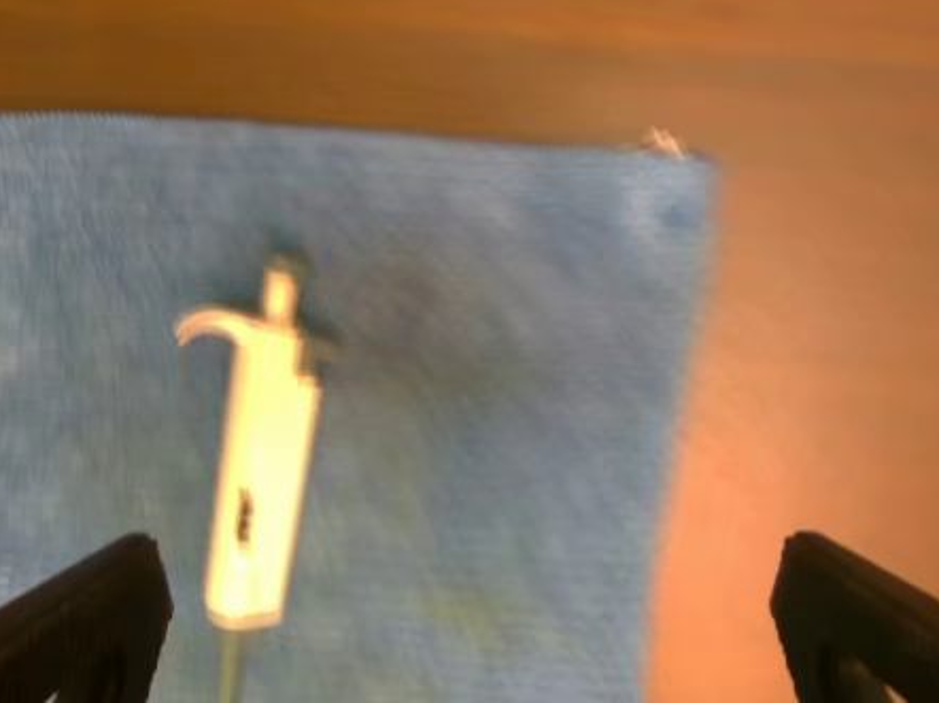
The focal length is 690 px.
For the fingers to line up with the cloth located at [489, 343], the hand should shift 0.4 cm to the right.
Distance from the claw tips to the pipette located at [260, 478] is estimated at 18.7 cm.
The fingertips would come level with the cloth located at [489, 343] after a forward move of 17.6 cm.
